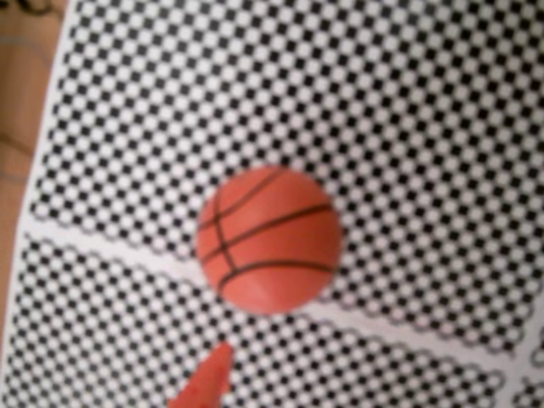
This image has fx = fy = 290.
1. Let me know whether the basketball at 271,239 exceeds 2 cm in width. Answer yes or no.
yes
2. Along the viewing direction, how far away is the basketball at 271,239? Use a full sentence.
Seen from the camera, the basketball at 271,239 lies at a depth of 9.3 cm.
